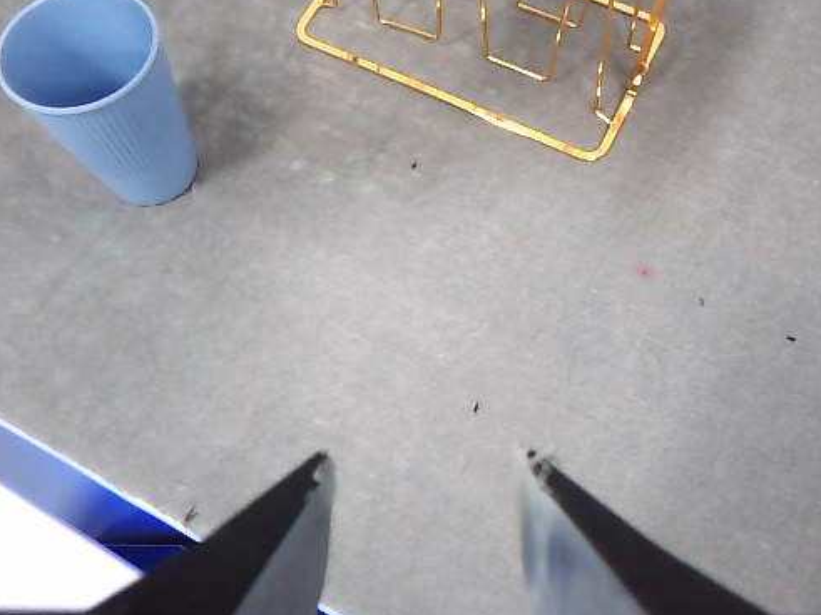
Prompt: Is the blue cup rightward of where the gripper currently is?
Response: No

Prompt: What's the distance from my viewpoint to the blue cup?
Response: Approx. 16.8 inches

